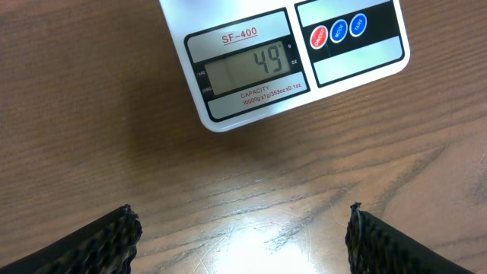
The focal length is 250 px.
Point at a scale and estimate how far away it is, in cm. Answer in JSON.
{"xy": [275, 53], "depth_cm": 15.5}
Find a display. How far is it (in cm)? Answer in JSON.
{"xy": [261, 63], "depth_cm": 15.4}
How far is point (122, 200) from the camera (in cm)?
15.9
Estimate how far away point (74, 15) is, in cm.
16.0
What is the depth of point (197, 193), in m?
0.16
